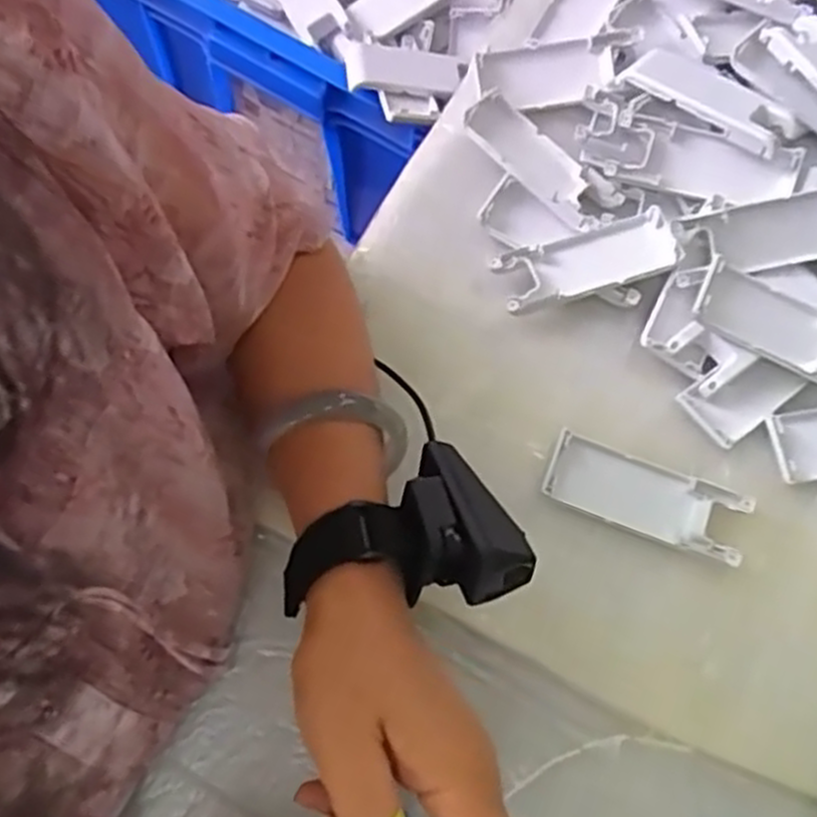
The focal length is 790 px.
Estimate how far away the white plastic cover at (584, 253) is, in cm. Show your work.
Opposite edges: (507, 303), (678, 250)
Actual span: about 10.3 cm
Span in pixels = sqrt((678 - 507)^2 + (303 - 250)^2) = 179 px
Depth = focal length * actual span / span in pixels = 790 * 10.3 / 179 = 45.5 cm
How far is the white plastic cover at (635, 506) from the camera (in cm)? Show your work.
Opposite edges: (541, 484), (742, 557)
Actual span: about 11.2 cm
Span in pixels = sqrt((742 - 541)^2 + (557 - 484)^2) = 214 px
Depth = focal length * actual span / span in pixels = 790 * 11.2 / 214 = 41.3 cm
